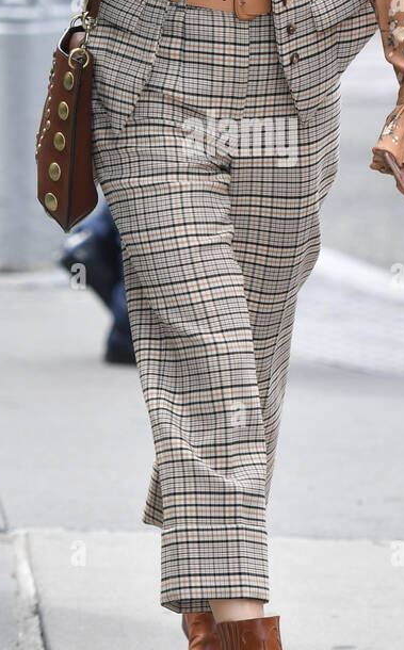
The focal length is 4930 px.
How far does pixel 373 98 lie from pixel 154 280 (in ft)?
42.4

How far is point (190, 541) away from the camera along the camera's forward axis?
26.3 ft

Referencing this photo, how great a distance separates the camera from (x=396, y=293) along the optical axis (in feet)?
50.4

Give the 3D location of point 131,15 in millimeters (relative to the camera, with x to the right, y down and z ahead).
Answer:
(-118, -517, 8224)

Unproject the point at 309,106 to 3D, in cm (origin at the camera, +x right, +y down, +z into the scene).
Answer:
(18, -37, 833)

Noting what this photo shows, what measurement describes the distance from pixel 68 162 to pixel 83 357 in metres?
5.23

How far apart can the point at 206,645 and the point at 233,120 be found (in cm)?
109

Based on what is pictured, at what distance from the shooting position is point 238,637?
802 cm

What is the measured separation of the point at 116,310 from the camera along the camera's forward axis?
42.7ft

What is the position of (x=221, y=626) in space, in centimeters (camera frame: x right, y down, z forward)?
(3, 49, 809)

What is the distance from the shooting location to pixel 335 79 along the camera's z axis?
27.6ft

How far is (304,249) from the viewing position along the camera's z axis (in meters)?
8.51

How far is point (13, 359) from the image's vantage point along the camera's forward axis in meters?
13.4

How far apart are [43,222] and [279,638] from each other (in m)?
6.86

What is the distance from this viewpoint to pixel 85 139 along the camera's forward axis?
8277mm

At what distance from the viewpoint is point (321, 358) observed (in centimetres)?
1393

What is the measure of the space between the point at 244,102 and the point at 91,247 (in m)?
4.51

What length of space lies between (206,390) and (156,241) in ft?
0.85
